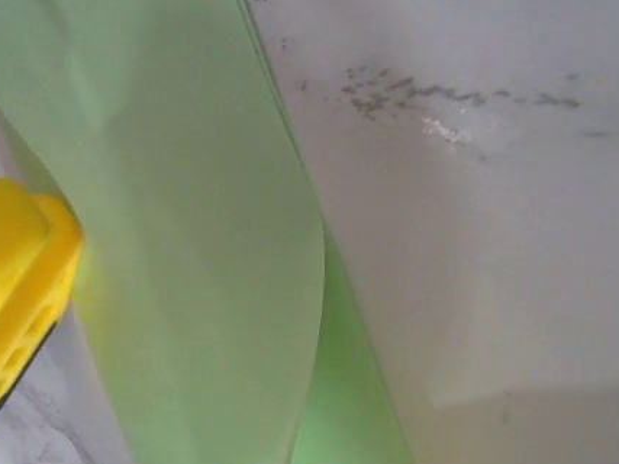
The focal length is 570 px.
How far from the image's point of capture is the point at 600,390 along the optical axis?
6.7 cm

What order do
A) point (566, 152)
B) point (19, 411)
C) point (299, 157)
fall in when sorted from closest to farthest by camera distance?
point (566, 152) < point (299, 157) < point (19, 411)

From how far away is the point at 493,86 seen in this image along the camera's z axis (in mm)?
67

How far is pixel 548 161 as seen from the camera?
2.55 inches

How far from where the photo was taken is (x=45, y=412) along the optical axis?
0.685ft

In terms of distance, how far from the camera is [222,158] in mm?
100

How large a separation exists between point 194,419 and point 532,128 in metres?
0.101

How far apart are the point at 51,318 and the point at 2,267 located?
46mm

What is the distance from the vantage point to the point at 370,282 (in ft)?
0.282

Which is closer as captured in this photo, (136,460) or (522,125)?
(522,125)

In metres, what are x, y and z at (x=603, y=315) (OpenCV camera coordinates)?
(0.033, 0.009, 0.065)

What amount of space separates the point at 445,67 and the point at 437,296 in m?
0.030

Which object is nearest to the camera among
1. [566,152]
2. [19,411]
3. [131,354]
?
[566,152]

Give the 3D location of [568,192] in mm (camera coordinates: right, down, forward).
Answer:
(28, -4, 64)

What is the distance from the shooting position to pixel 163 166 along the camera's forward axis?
11.3 cm

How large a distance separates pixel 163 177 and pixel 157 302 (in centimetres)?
3.1

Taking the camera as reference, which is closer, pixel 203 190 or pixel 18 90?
pixel 203 190

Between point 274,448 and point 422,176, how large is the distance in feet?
0.219

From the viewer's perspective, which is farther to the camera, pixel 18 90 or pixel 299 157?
pixel 18 90

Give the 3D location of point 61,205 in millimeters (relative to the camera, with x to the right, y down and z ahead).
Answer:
(-63, -7, 142)

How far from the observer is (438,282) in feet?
0.256

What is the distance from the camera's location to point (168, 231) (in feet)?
0.384

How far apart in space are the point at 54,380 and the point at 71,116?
10.4cm
